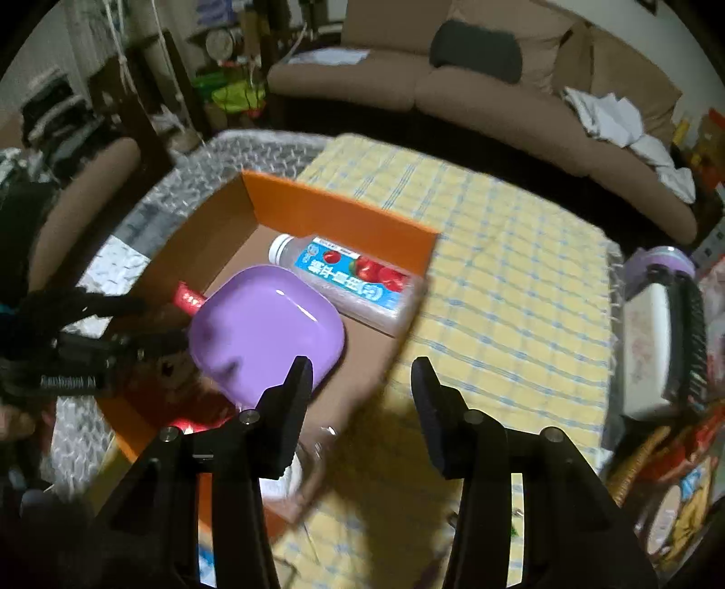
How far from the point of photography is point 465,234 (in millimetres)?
353

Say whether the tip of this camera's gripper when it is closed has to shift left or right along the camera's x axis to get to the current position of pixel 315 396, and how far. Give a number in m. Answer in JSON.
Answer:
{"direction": "left", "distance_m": 0.047}

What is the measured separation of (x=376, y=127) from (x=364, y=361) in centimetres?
91.2

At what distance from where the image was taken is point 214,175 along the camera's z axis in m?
0.449

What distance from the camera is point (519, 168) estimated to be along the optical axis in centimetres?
75.7

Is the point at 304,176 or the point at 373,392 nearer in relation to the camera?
the point at 373,392

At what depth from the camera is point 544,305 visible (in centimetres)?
30.0

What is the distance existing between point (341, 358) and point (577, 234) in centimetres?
42.0

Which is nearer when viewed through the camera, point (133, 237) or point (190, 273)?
point (190, 273)

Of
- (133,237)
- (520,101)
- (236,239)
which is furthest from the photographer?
(520,101)

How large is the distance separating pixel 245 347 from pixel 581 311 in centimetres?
41.1

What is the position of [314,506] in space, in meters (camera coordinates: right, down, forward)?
(-0.044, 0.200, 0.201)

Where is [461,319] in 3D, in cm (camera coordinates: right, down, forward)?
(11.0, 3.0, 29.4)

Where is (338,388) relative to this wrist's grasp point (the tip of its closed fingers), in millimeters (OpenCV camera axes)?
(-24, 57, 131)

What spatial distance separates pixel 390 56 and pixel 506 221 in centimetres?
103.2

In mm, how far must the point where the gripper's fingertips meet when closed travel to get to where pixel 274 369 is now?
140

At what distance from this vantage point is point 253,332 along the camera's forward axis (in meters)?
0.252

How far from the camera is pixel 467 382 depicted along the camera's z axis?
0.261m

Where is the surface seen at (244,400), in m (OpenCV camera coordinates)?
(-0.102, 0.093, 0.213)

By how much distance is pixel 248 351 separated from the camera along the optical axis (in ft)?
0.795

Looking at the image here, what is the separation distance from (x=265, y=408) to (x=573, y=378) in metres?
0.336

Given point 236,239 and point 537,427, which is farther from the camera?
point 236,239

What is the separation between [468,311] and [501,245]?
0.121 metres

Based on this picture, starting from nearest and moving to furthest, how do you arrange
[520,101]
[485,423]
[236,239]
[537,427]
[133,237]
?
[485,423], [537,427], [236,239], [133,237], [520,101]

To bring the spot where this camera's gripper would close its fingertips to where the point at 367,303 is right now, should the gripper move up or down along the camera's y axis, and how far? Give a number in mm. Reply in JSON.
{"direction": "up", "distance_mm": 26}

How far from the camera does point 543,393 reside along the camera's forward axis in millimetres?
247

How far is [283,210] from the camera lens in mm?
307
